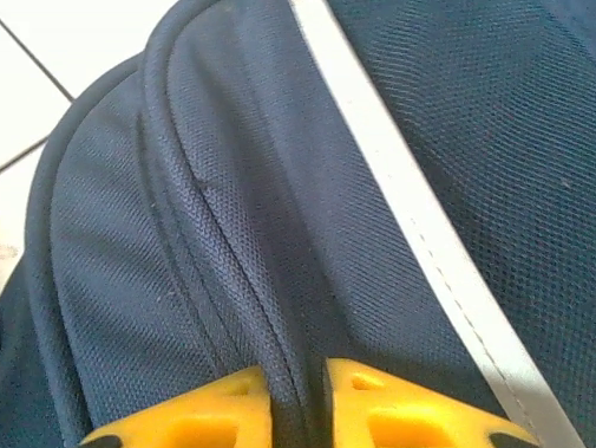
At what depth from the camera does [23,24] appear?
0.248 meters

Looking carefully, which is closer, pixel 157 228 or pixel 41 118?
pixel 157 228

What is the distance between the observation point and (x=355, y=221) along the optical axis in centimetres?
10.9

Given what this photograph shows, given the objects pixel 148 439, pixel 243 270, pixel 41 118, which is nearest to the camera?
pixel 148 439

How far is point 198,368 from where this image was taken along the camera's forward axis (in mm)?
95

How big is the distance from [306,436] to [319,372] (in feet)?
0.045

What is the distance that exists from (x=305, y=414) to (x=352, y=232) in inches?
1.75

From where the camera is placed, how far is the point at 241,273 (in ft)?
0.281

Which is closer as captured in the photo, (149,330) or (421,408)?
(421,408)

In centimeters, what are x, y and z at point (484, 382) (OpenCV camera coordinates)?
(4.0, 3.4, 10.1)

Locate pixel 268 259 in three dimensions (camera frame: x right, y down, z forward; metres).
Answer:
(-0.006, 0.007, 0.089)

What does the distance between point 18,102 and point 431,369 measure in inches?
9.36

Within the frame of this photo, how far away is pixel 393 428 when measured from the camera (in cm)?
7.1

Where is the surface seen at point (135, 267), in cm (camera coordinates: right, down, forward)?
(-3.6, 1.0, 10.3)

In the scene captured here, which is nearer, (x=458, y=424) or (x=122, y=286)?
(x=458, y=424)

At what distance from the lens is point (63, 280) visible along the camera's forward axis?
0.342ft

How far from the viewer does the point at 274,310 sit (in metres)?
0.083

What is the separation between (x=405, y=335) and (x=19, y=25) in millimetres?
263

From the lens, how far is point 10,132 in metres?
0.230

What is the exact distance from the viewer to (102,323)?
0.327 feet

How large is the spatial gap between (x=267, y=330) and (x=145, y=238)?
0.132 feet

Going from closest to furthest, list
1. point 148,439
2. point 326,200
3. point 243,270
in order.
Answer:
point 148,439 < point 243,270 < point 326,200
